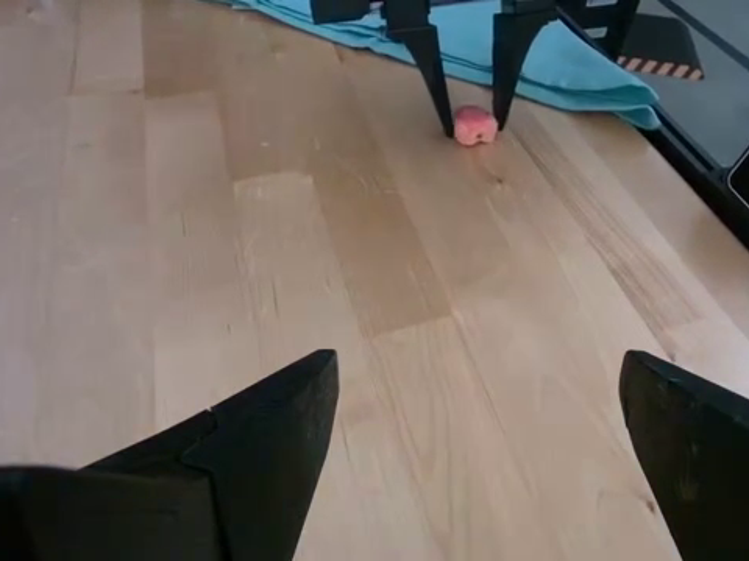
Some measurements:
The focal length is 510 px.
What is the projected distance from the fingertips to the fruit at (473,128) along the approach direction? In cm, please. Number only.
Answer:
25.2
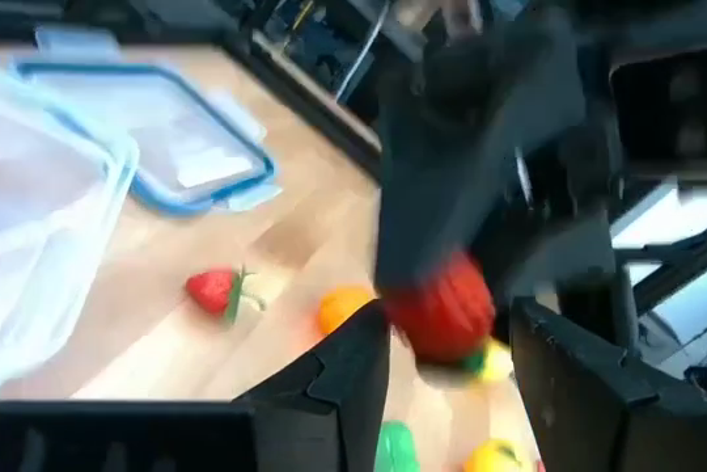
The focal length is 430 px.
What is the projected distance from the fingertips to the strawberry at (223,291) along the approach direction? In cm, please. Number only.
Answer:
15.7
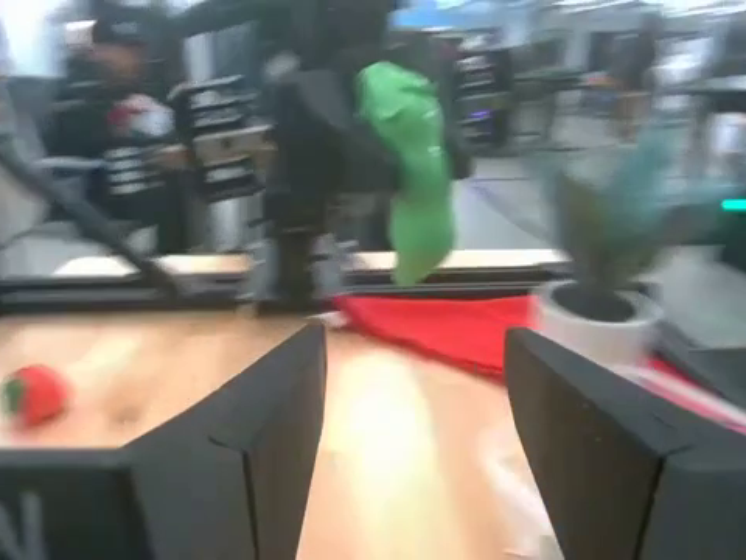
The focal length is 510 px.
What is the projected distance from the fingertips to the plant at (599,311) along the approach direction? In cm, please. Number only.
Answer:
30.9
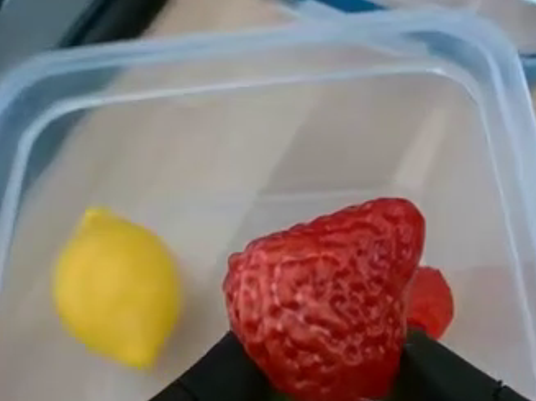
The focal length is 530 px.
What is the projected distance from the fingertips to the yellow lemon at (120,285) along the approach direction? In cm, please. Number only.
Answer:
5.7
